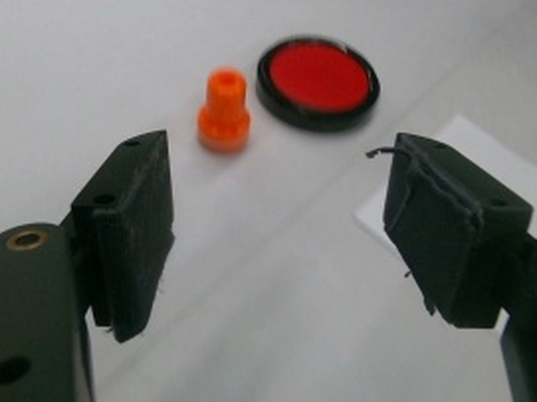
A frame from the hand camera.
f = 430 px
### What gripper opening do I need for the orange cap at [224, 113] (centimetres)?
roughly 2.2 centimetres

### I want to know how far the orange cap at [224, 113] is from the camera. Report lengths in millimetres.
Roughly 200 millimetres.

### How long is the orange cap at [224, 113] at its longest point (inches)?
My estimate is 1.5 inches.

